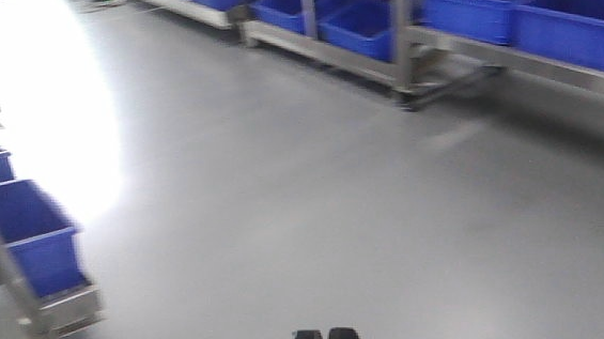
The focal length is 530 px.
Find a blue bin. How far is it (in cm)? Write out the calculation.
Pixel: (28, 210)
Opposite edges: (9, 181), (69, 288)
Apparent size = √((69 - 9)² + (288 - 181)²) = 123 px
Physical size ≈ 32.1 cm
Depth = focal length × physical size / apparent size = 530 × 32.1 / 123 = 138.3 cm
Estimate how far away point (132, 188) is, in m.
2.098
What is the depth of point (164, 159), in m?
2.270
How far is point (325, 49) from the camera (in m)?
2.822
